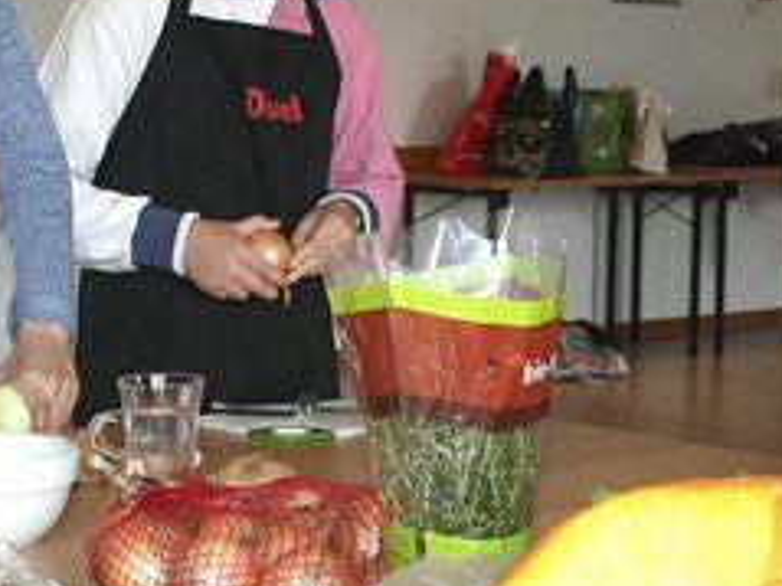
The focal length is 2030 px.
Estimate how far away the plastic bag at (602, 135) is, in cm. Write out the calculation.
Endpoints: (607, 87), (607, 173)
Physical span ≈ 34.8 cm
Span in the image = 173 − 87 = 86 px
Distance = focal length × physical span / span in the image = 2030 × 34.8 / 86 = 821.4 cm
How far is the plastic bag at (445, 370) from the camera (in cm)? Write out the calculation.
Endpoints: (448, 219), (448, 556)
Physical span ≈ 22.4 cm
Span in the image = 556 − 219 = 337 px
Distance = focal length × physical span / span in the image = 2030 × 22.4 / 337 = 134.9 cm
